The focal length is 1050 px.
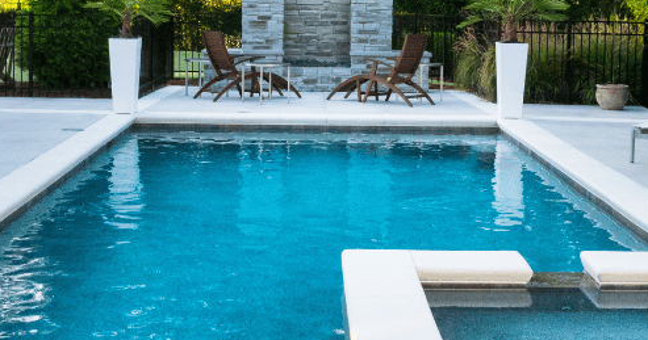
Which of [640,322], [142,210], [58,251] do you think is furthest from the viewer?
[142,210]

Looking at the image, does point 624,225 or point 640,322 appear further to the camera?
point 624,225

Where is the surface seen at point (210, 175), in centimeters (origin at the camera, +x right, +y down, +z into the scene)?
(-100, 5, 923)

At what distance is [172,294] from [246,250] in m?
1.07

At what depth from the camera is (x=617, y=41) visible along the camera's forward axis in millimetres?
14776

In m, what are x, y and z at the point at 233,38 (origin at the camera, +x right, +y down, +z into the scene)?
(-1.86, -2.70, 21.47)

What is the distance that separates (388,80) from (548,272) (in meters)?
8.33

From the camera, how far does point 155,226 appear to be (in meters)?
7.08

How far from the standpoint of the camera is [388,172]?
9495mm

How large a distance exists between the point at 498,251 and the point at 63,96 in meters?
10.3

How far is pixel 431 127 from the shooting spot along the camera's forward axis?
39.8ft

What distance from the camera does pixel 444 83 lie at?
17653 millimetres

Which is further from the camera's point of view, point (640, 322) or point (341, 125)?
point (341, 125)

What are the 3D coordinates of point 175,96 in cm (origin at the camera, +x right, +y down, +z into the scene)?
(-211, -105, 1489)

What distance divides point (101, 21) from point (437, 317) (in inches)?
438

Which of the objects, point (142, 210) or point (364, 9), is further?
point (364, 9)

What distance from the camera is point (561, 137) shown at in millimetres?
10993

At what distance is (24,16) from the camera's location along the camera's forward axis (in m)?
14.8

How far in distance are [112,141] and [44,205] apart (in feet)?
10.5

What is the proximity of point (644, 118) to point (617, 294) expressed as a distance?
789cm

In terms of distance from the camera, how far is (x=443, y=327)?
15.8 feet

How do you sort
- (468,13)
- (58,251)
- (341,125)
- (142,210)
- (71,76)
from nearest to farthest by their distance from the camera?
(58,251) < (142,210) < (341,125) < (71,76) < (468,13)

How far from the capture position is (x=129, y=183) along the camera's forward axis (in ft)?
28.5
